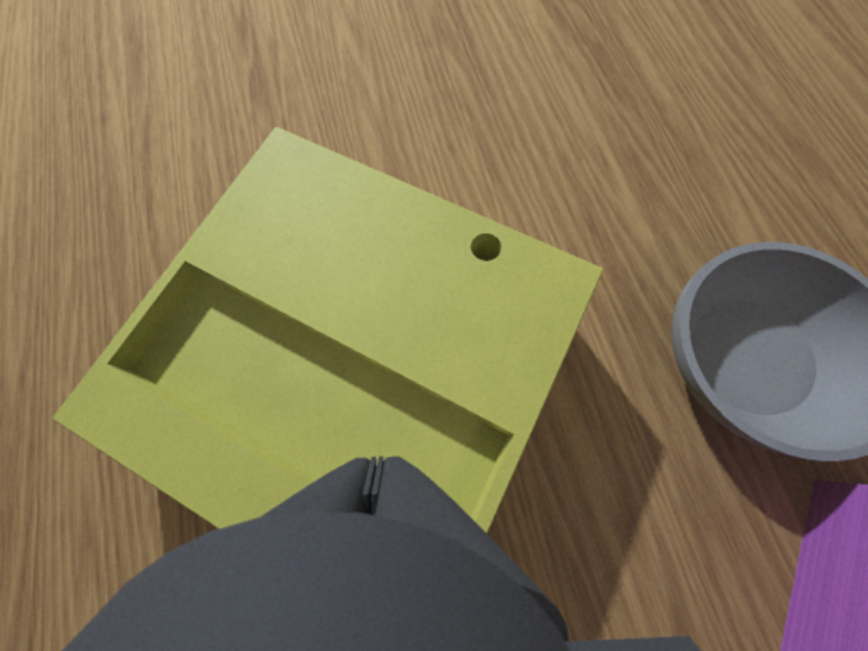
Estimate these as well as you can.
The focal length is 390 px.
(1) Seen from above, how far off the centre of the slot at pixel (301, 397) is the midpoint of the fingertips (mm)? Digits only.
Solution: 42
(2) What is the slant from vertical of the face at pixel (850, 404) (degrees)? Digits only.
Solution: 40
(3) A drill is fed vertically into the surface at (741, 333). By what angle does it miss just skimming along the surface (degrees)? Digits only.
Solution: 90
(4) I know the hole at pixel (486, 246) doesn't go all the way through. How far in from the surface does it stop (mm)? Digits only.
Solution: 22
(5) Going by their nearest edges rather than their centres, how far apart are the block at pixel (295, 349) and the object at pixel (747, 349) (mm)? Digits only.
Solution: 45
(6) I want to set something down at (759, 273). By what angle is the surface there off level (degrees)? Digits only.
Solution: 53
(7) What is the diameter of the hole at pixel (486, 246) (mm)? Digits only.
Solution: 13
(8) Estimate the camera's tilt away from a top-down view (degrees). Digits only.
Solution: 17
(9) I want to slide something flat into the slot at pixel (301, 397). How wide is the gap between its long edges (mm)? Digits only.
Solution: 51
